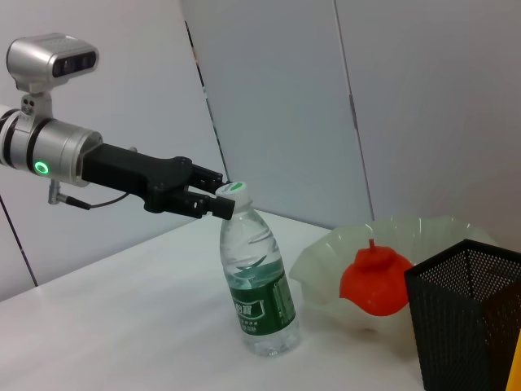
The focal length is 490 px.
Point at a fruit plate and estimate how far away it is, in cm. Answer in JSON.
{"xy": [417, 238], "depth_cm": 60.8}
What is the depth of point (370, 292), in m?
0.497
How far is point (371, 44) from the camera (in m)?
0.589
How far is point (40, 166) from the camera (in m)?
0.454
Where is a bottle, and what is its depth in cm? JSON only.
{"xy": [250, 254], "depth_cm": 47.5}
